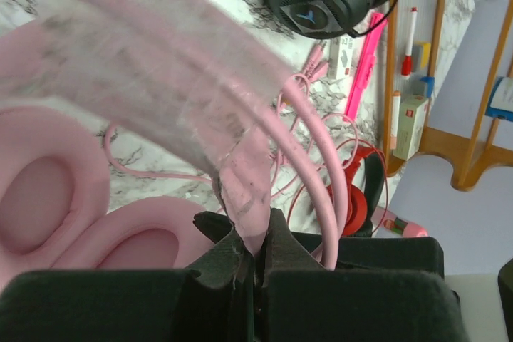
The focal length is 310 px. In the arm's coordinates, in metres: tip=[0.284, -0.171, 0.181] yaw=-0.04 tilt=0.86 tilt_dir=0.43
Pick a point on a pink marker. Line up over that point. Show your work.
Pink marker: pixel (369, 49)
Going straight down, the gripper lands at: (118, 125)
Error right in the picture ~ 0.361 m
Error up in the picture ~ 0.025 m
Picture right, in the arm's axes = (cos(yaw), sin(yaw)) = (cos(-0.04), sin(-0.04)) = (0.999, -0.040)
Picture up, in the arm's axes = (-sin(yaw), cos(yaw)) = (0.040, 0.999)
Move = error right * picture right + error up * picture up = 0.361 * (0.999, -0.040) + 0.025 * (0.040, 0.999) = (0.362, 0.011) m
New position = tip + move = (0.284, -0.171) + (0.362, 0.011) = (0.646, -0.160) m
Length of the move = sqrt(0.362**2 + 0.011**2) = 0.362 m
Already lined up (within 0.02 m)? 0.362 >= 0.02, so no
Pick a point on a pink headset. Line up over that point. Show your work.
Pink headset: pixel (157, 64)
Going straight down, the gripper lands at: (118, 125)
Error right in the picture ~ -0.043 m, ignoring height (the point only appears right of the landing spot because of the viewpoint)
Error up in the picture ~ 0.075 m
Picture right, in the arm's axes = (cos(yaw), sin(yaw)) = (cos(-0.04), sin(-0.04)) = (0.999, -0.040)
Picture up, in the arm's axes = (-sin(yaw), cos(yaw)) = (0.040, 0.999)
Move = error right * picture right + error up * picture up = -0.043 * (0.999, -0.040) + 0.075 * (0.040, 0.999) = (-0.040, 0.077) m
New position = tip + move = (0.284, -0.171) + (-0.040, 0.077) = (0.244, -0.094) m
Length of the move = sqrt((-0.040)**2 + 0.077**2) = 0.087 m
Already lined up (within 0.02 m)? 0.087 >= 0.02, so no
